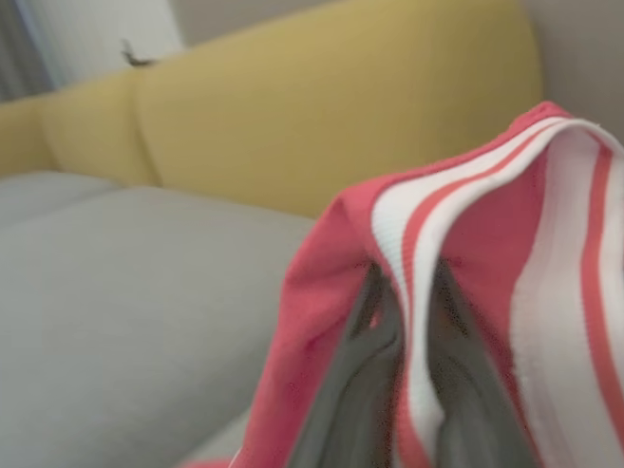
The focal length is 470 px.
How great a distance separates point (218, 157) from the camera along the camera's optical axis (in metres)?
1.144

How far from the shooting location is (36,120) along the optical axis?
7.885 feet

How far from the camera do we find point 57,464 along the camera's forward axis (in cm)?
42.7

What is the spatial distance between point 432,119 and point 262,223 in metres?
0.342

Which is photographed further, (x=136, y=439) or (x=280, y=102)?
(x=280, y=102)

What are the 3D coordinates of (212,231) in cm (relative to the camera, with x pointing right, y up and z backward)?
(-16.0, 0.5, -81.7)

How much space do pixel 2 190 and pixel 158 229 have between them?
139.3cm

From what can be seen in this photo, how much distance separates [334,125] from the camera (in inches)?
30.14

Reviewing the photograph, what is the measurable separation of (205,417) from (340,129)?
18.63 inches

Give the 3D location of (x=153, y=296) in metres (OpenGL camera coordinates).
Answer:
(-0.191, -0.077, -0.622)

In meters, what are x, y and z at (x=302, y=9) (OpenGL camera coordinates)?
(-0.022, 0.564, -1.180)

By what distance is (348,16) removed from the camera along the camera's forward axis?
0.699 meters

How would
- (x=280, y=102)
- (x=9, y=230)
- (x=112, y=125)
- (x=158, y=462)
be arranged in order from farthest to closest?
1. (x=112, y=125)
2. (x=9, y=230)
3. (x=280, y=102)
4. (x=158, y=462)

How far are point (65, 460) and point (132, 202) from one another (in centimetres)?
83.1

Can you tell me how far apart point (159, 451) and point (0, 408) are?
17.5 centimetres

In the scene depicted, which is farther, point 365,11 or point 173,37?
point 173,37

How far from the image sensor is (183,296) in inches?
23.72

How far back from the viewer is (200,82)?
3.584 ft

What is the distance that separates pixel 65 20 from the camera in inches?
100.88

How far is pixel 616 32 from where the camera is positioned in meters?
0.631

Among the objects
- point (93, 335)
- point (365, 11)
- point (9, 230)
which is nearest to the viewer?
point (93, 335)

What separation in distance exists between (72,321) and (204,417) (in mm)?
252
